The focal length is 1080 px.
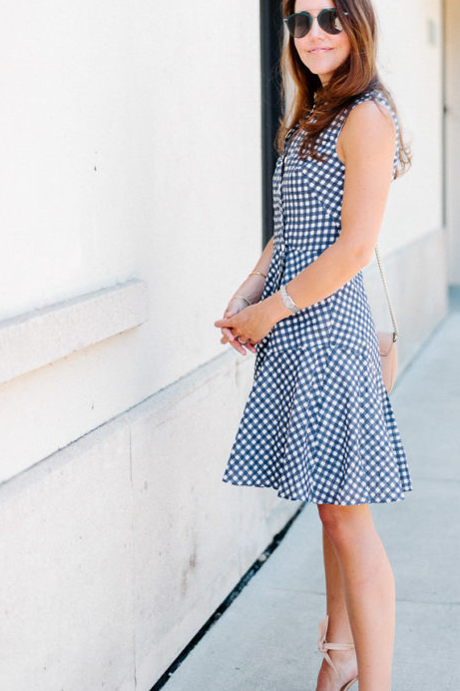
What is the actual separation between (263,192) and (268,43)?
688 millimetres

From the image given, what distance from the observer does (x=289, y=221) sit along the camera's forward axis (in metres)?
2.55

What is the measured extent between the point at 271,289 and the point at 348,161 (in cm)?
42

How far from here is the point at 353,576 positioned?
2.47 metres

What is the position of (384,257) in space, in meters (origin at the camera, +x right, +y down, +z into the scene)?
(1.00, -0.57, 7.00)

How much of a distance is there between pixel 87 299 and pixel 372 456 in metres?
0.75

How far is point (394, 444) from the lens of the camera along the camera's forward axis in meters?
2.57

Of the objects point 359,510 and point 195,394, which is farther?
point 195,394

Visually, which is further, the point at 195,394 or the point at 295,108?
the point at 195,394

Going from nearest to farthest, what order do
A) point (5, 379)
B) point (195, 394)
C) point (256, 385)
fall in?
point (5, 379) → point (256, 385) → point (195, 394)

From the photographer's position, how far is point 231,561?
3.64 m

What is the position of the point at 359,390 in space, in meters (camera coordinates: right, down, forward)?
(0.29, 0.10, 2.44)

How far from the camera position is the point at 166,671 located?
3077mm

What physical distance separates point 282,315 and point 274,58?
3016mm

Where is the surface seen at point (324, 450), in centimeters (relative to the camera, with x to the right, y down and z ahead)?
(21, 24, 243)

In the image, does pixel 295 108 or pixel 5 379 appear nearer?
pixel 5 379

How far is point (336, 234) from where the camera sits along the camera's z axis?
2.48 meters

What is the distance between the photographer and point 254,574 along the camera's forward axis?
12.6 feet

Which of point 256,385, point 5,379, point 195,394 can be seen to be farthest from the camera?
point 195,394

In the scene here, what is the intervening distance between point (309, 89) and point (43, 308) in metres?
0.83

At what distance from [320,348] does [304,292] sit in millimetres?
150

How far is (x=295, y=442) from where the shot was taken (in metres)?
2.43

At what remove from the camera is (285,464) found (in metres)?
2.46
